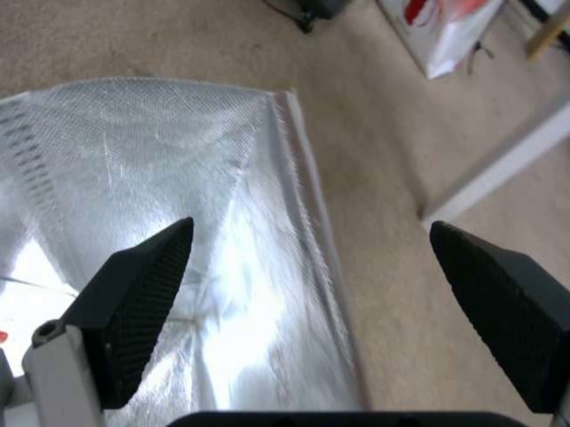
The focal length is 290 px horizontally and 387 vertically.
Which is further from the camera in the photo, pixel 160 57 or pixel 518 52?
pixel 518 52

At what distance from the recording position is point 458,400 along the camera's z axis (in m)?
0.448

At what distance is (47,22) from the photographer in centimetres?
42.9

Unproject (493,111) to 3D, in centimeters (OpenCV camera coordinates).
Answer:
(71.5, -26.7, 98.7)

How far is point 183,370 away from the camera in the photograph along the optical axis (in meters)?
0.323

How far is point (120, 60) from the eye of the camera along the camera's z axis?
45.6 cm

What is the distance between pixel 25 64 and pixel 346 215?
50.8cm

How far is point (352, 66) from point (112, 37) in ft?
1.724

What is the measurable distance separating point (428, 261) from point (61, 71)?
652 millimetres

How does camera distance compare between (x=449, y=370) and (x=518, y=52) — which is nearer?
(x=449, y=370)

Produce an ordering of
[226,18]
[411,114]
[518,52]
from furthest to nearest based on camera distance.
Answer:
[518,52], [411,114], [226,18]

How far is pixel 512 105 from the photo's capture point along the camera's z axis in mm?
1083

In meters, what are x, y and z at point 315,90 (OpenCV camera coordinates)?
(0.063, -0.204, 0.629)

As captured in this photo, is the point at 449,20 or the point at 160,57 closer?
the point at 160,57

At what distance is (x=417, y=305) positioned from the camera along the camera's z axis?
492 mm

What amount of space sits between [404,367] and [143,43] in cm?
58.0

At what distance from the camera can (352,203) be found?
21.20 inches

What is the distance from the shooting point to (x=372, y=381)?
0.403 m

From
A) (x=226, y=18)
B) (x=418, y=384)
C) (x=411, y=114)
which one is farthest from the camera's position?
(x=411, y=114)

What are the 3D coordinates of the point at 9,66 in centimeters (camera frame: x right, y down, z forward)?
(-37.0, -14.8, 37.9)

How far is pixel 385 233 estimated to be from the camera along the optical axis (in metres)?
0.537

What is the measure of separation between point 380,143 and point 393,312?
0.998ft

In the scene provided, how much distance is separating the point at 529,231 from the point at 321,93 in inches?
25.07
